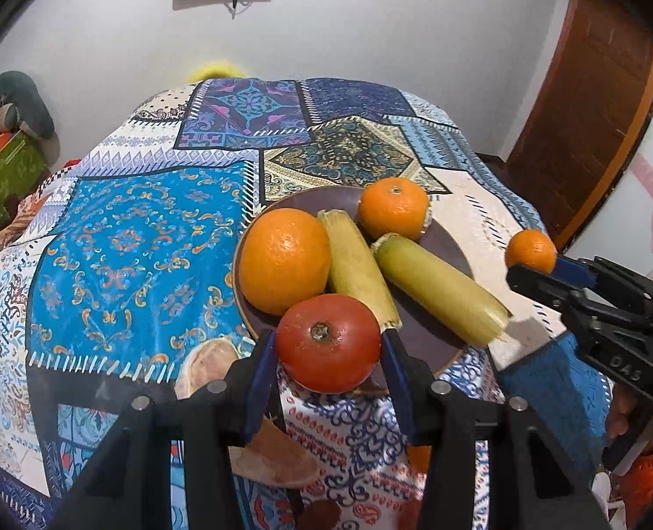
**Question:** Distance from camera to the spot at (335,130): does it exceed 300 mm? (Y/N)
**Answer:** Y

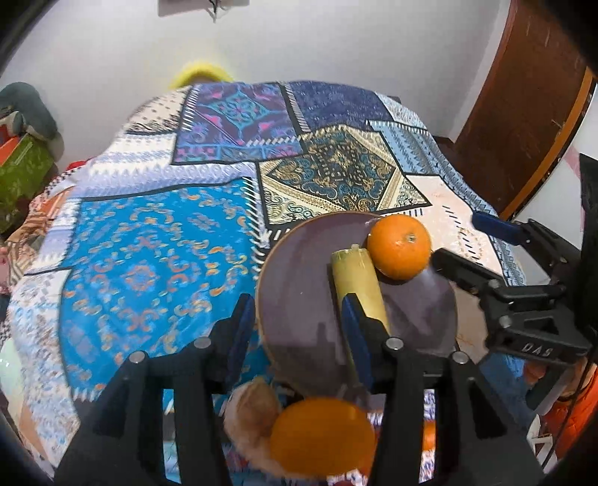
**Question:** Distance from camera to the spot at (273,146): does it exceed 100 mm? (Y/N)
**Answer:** Y

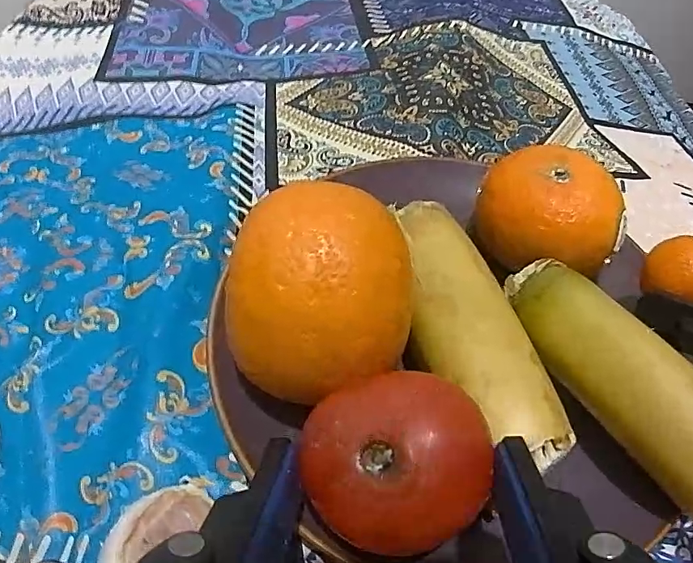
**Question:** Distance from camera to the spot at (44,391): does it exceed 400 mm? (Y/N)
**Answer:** N

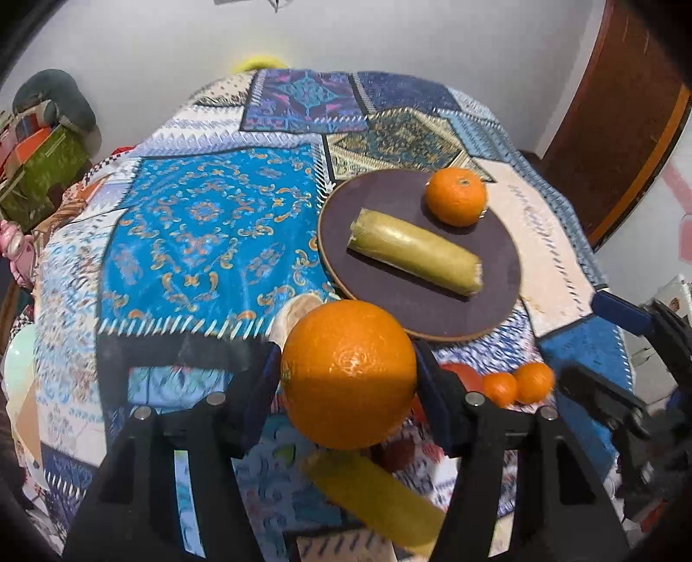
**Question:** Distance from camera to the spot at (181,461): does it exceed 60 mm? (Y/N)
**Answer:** Y

